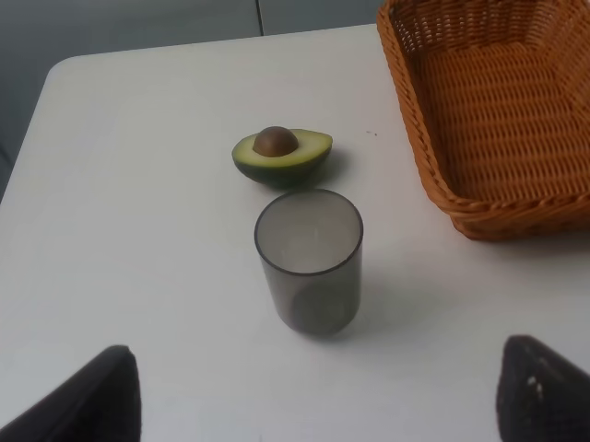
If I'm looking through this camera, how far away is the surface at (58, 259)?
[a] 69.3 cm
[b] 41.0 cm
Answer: b
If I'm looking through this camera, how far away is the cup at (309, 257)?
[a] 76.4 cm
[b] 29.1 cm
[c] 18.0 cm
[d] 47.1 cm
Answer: b
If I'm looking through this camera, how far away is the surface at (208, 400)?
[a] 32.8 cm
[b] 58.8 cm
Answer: a
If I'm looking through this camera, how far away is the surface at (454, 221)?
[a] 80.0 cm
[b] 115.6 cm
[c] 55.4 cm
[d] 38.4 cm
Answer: d
